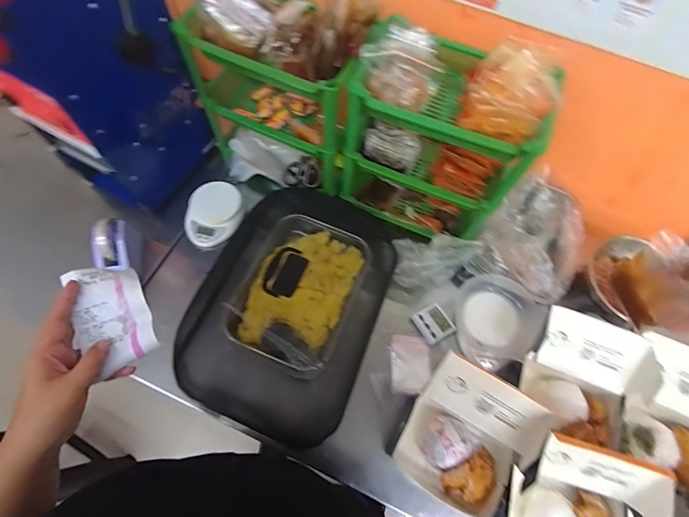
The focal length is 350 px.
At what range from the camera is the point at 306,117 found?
0.744 metres

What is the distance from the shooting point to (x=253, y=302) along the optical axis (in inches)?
27.30

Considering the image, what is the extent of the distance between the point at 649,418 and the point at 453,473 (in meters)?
0.371

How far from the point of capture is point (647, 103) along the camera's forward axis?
2.040ft

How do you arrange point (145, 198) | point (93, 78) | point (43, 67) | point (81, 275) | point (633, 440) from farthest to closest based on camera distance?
point (145, 198) > point (633, 440) > point (93, 78) > point (43, 67) > point (81, 275)

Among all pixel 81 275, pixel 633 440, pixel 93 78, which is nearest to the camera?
pixel 81 275

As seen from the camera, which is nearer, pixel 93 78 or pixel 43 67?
pixel 43 67

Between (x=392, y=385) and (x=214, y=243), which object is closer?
(x=392, y=385)

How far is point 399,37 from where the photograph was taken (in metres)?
0.523

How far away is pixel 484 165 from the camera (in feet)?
2.087

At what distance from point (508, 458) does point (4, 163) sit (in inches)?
61.97

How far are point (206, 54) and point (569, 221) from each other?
2.536 ft

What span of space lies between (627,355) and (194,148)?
965mm

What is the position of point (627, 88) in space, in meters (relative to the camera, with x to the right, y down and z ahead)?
(0.490, -0.294, 0.608)

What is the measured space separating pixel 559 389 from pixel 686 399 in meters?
0.222

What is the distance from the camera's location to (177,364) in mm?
680

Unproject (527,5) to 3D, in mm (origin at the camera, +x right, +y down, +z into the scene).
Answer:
(307, -425, 591)

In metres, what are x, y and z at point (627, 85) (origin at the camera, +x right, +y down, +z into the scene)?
(0.487, -0.297, 0.604)

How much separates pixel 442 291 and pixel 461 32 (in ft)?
1.704

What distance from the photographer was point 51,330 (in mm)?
378

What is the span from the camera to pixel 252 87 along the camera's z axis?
0.778 metres

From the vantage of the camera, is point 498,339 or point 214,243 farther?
point 214,243

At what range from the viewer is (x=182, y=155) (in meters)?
0.797
